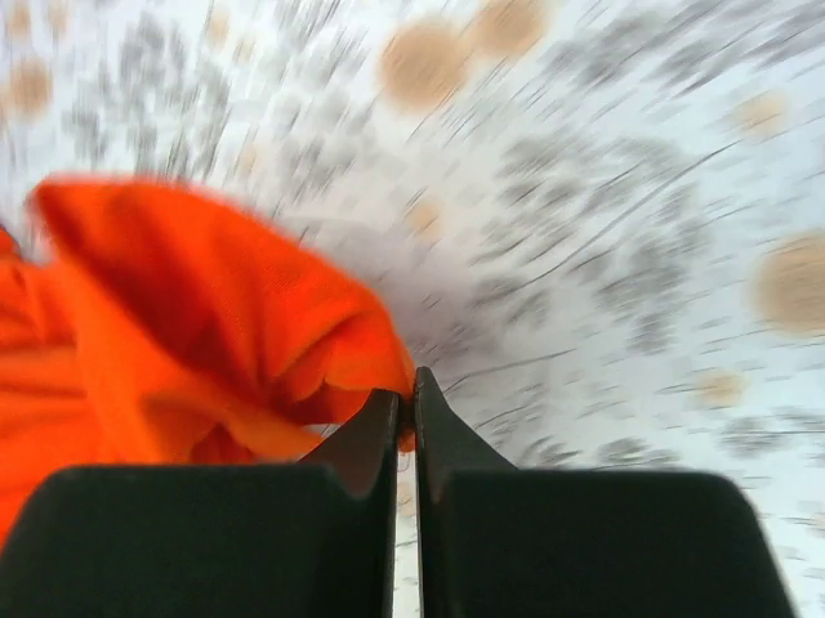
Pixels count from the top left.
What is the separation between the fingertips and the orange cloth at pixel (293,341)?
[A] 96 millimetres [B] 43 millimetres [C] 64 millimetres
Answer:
[C]
